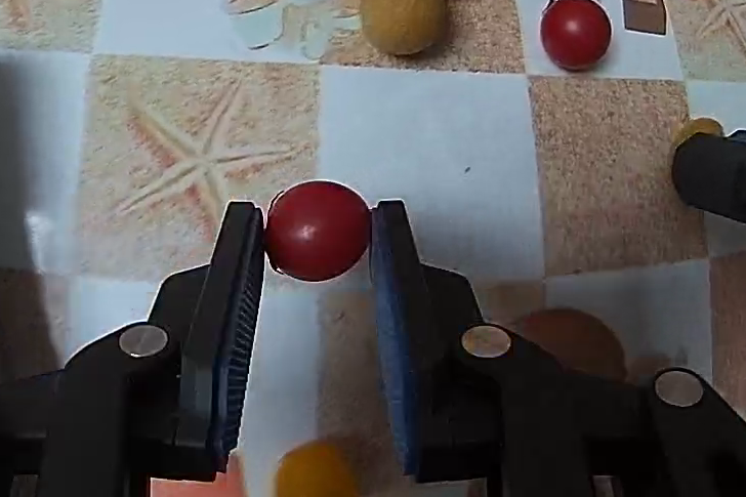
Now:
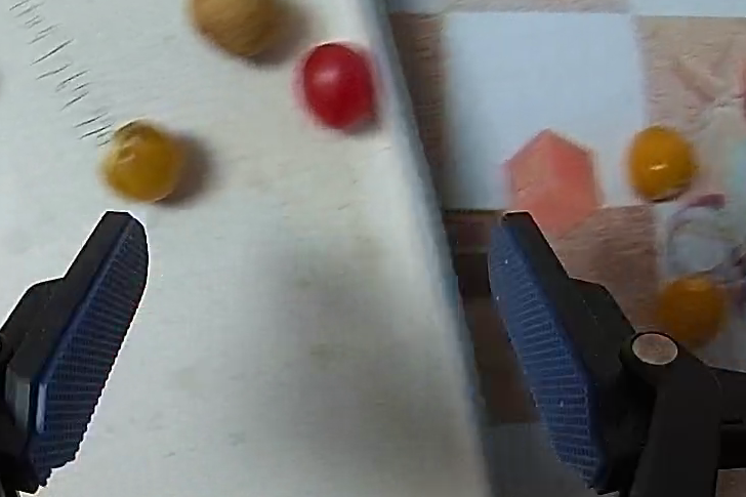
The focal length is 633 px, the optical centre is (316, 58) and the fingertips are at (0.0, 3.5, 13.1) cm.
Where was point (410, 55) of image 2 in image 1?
[23, 322]
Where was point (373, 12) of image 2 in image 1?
out of view
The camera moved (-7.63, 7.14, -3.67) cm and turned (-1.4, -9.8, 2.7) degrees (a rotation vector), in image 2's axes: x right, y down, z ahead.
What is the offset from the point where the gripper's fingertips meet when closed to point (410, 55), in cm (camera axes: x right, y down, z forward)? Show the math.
Match in image 1: (23, 322)
Lens distortion: too large to triangulate
Estimated depth ≈ 19.6 cm
Right of the camera = (x - centre x) × depth / focal length = (410 - 316) × 19.6 / 633 = 2.9 cm
Down from the camera = (y - centre y) × depth / focal length = (55 - 58) × 19.6 / 633 = -0.1 cm
From the fingertips = (right, down, depth) - fingertips = (2.9, -0.1, 19.6) - (0.0, 3.5, 13.1) = (2.9, -3.6, 6.5) cm
Between the fingers? no
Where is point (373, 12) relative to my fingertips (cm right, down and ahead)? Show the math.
Match in image 1: out of view, so can't triangulate
Estimated depth ≈ 16.8 cm
Right of the camera = (x - centre x) × depth / focal length = (373 - 316) × 16.8 / 633 = 1.5 cm
Down from the camera = (y - centre y) × depth / focal length = (12 - 58) × 16.8 / 633 = -1.2 cm
From the fingertips = (right, down, depth) - fingertips = (1.5, -1.2, 16.8) - (0.0, 3.5, 13.1) = (1.5, -4.7, 3.7) cm
Between the fingers? no
